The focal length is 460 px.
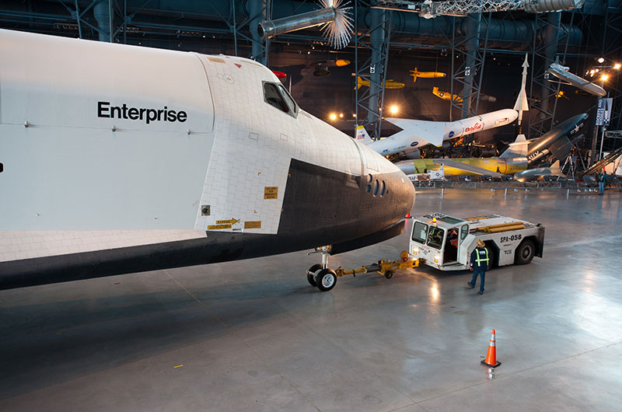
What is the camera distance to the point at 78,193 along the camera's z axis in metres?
5.72

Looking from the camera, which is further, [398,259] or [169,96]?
[398,259]

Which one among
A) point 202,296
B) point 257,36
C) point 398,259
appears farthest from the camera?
point 257,36

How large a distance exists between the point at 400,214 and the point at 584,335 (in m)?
3.95

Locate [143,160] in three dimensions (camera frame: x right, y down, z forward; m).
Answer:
(-2.22, -0.60, 6.06)

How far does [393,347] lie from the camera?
24.4ft

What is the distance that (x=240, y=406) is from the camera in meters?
5.70

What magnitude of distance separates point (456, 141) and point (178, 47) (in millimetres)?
23926

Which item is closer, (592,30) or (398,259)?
(398,259)

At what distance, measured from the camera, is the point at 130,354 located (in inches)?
278

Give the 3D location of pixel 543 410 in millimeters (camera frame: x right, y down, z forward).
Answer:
(2923, 2571, 5770)

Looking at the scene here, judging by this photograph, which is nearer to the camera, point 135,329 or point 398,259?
point 135,329

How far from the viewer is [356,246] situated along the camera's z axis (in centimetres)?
950

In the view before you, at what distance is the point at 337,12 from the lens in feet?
84.2

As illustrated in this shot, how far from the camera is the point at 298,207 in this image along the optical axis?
7.76 metres

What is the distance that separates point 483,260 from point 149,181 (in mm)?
7386

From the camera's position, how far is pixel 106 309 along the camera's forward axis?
29.3 ft

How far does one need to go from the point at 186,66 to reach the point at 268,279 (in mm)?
5857

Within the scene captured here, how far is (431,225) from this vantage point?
11.9 metres

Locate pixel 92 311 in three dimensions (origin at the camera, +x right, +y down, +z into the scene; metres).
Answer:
(-4.18, 2.02, 8.78)

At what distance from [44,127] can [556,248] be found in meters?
14.4

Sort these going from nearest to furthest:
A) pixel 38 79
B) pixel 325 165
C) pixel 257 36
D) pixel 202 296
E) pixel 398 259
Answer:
pixel 38 79, pixel 325 165, pixel 202 296, pixel 398 259, pixel 257 36

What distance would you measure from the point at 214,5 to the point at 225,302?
25.3m
